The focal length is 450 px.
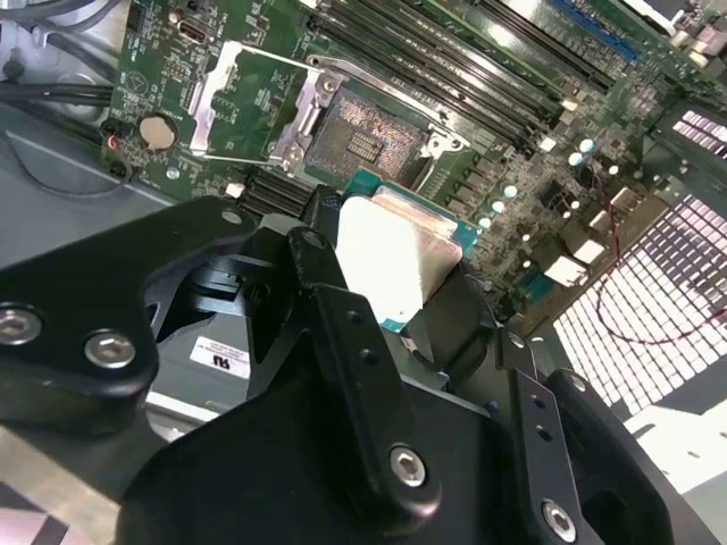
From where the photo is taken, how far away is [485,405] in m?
0.10

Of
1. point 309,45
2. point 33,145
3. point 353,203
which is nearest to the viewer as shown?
point 353,203

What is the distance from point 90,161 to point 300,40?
0.15m

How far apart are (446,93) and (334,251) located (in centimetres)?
17.9

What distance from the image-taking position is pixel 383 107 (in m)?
0.26

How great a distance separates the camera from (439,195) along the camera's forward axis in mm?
291

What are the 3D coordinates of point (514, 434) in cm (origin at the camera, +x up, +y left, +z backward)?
(-3.0, -2.8, -8.1)

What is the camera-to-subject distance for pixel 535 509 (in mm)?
65

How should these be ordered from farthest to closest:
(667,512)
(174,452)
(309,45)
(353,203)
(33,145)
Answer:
(33,145)
(309,45)
(353,203)
(667,512)
(174,452)

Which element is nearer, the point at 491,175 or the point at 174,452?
the point at 174,452

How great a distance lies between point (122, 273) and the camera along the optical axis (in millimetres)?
73

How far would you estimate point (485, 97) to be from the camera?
25.3 centimetres

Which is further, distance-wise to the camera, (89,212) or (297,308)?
(89,212)

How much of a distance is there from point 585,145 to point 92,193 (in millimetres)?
286

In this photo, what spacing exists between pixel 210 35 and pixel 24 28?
0.11 metres

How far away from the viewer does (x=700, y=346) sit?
208 millimetres

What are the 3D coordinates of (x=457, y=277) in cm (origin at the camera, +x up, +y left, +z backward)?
(-0.2, -3.1, -14.5)

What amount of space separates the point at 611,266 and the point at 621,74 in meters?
0.11

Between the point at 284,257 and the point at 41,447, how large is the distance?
6.3 cm

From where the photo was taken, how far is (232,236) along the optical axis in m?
0.10

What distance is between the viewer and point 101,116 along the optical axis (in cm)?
28.3

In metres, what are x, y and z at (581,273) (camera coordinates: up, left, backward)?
(-0.002, -0.141, -0.287)

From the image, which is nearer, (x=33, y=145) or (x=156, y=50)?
(x=156, y=50)
